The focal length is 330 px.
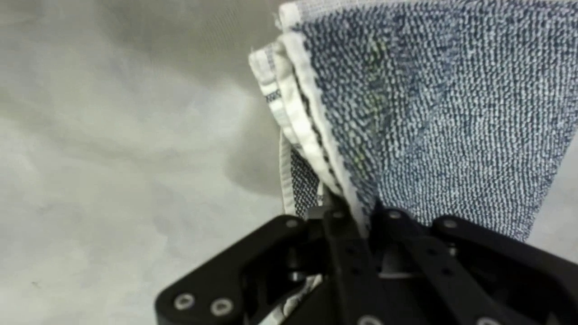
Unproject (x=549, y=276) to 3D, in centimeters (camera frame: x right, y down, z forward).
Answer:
(7.3, 3.2, 9.4)

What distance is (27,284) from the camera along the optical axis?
0.252 meters

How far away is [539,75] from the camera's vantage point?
19.2cm

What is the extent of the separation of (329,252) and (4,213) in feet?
0.760

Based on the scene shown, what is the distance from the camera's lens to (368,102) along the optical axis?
15.4cm

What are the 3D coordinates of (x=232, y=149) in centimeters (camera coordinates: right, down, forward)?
(-3.9, -1.0, 22.1)

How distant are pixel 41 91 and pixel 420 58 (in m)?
0.202

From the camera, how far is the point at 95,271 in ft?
0.839

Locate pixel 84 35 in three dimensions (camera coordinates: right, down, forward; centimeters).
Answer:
(-10.6, -6.6, 17.2)

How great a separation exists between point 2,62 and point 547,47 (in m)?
0.294

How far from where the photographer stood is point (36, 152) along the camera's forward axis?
19.9 cm

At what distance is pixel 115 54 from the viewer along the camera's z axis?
17.9 centimetres

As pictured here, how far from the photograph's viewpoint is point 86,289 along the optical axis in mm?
264

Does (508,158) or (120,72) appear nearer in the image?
(120,72)

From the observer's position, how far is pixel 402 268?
106 millimetres

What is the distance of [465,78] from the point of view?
0.182 meters

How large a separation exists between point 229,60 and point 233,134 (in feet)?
0.156

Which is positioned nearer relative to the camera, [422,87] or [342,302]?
[342,302]

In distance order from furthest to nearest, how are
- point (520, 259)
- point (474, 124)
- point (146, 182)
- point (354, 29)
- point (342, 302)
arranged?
point (146, 182) → point (474, 124) → point (354, 29) → point (520, 259) → point (342, 302)

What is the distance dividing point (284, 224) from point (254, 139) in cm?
11.1

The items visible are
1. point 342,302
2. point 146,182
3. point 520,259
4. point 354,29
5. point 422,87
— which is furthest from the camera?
point 146,182

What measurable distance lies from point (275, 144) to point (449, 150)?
108 mm

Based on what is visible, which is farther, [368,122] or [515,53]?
[515,53]
